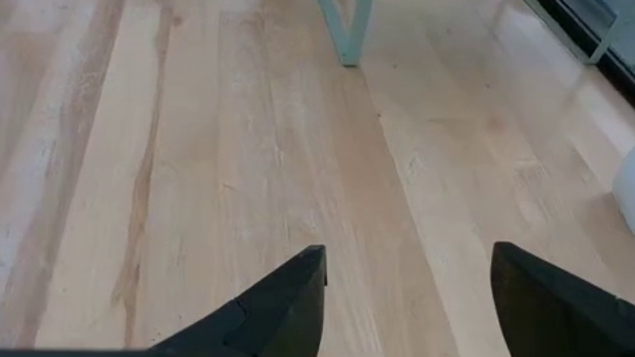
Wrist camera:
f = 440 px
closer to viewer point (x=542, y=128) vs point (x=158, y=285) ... Point (x=158, y=285).
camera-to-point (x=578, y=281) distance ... 8 cm.
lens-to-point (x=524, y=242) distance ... 32 cm.
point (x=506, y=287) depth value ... 9 cm.
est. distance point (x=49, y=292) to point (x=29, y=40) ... 27 cm.
